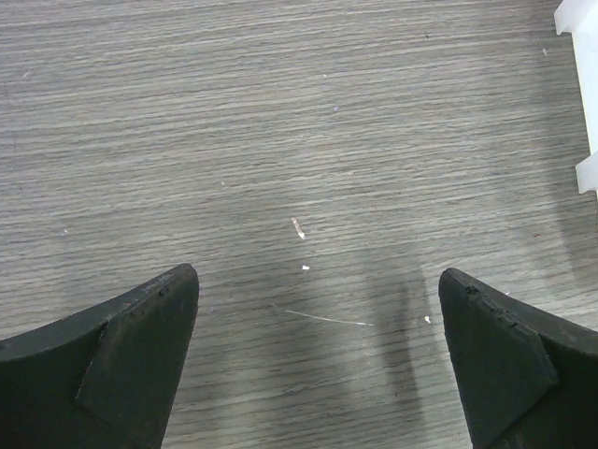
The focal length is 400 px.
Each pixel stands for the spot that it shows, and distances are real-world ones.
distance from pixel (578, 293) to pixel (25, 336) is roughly 19.7 cm
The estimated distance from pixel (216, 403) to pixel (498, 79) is 20.2 cm.
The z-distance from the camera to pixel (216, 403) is 16.0 cm.
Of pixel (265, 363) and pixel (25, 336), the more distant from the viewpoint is pixel (265, 363).
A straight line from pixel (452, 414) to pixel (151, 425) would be 11.2 cm long.
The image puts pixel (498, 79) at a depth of 20.1 cm.
